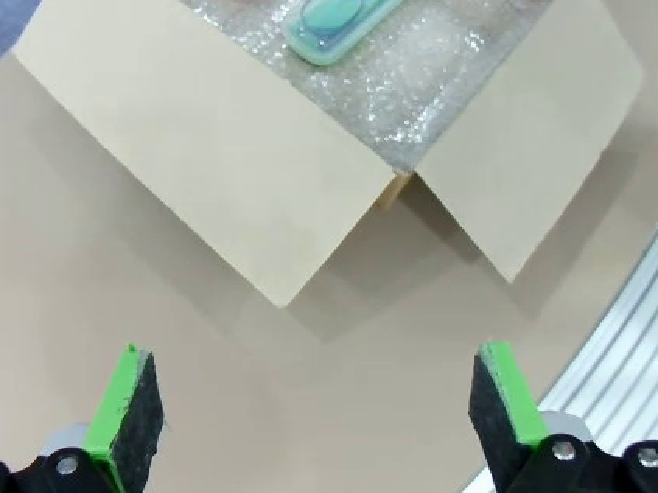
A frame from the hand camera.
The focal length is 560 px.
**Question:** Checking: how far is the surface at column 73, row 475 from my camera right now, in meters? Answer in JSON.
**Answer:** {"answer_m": 0.09}

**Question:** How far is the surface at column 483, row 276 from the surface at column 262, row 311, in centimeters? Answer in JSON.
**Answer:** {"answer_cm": 19}

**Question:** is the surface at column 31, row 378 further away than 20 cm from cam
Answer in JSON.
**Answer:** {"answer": true}

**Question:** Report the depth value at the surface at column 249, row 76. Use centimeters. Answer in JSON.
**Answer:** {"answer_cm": 38}

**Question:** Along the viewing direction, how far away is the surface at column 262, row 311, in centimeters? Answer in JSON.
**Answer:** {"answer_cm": 46}

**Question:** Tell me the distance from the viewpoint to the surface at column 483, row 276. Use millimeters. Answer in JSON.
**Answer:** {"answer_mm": 465}

